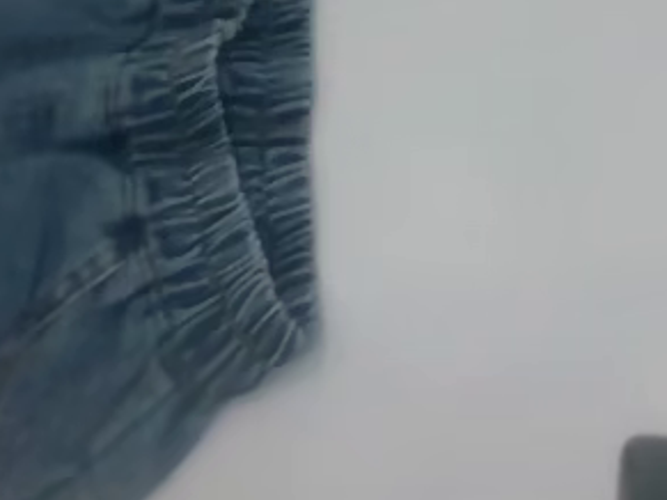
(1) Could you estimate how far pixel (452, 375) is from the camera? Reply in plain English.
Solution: It's roughly 46.7 centimeters from the lens.
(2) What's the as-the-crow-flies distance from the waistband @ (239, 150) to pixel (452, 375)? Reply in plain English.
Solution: Straight line: 12.6 centimeters.
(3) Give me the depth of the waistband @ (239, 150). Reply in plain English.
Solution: 52.9 centimeters, roughly.
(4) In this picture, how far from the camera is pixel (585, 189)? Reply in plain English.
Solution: Looks like 49.6 centimeters.
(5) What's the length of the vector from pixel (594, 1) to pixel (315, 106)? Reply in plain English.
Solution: I get 11.8 centimeters.
